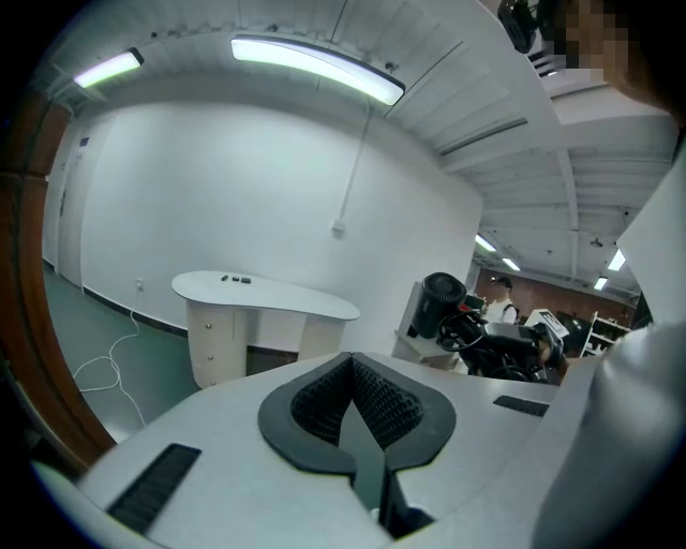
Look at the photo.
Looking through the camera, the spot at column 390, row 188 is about 1439 millimetres away.
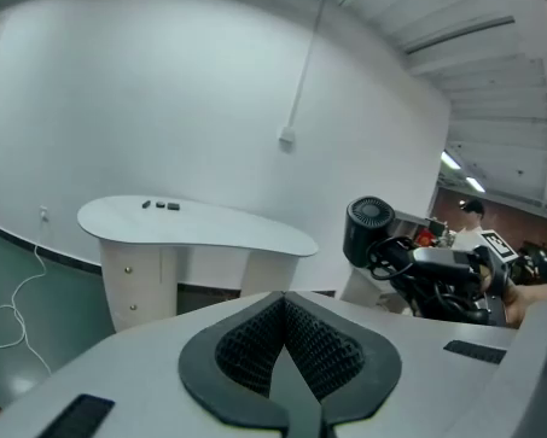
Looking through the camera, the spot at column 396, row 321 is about 71 millimetres away.
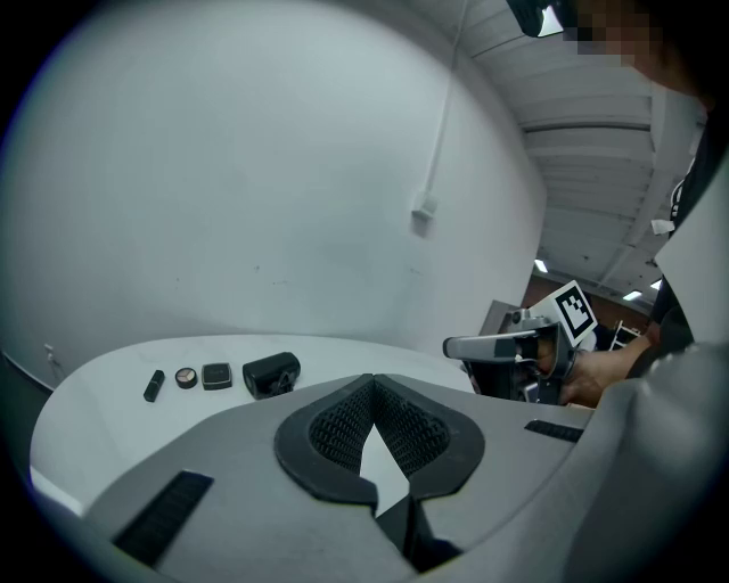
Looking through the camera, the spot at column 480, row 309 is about 1150 millimetres away.
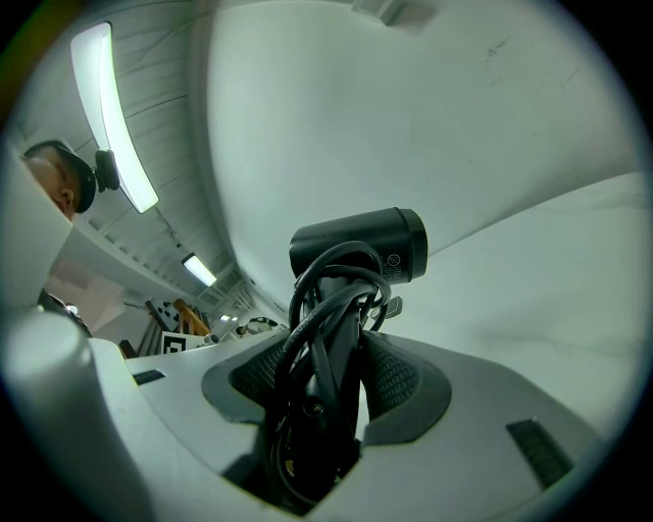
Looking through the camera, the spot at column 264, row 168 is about 685 millimetres away.
